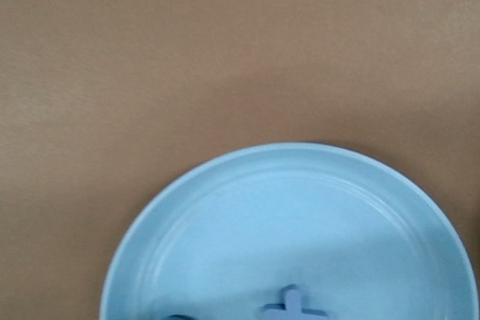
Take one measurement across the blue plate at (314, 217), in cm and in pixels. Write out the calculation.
Real size ≈ 19.3 cm
Edge pixels: (102, 299), (477, 299)
Size in the image = 477 - 102 = 375 px
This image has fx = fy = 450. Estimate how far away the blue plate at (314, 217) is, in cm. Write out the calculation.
Distance from the camera = focal length · real size / size in the image = 450 · 19.3 / 375 = 23.2 cm
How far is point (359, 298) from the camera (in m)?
0.25
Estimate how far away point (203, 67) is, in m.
0.23
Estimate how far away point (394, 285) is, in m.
0.25
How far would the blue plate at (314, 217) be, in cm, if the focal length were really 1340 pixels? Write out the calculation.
Distance from the camera = focal length · real size / size in the image = 1340 · 19.3 / 375 = 69.0 cm
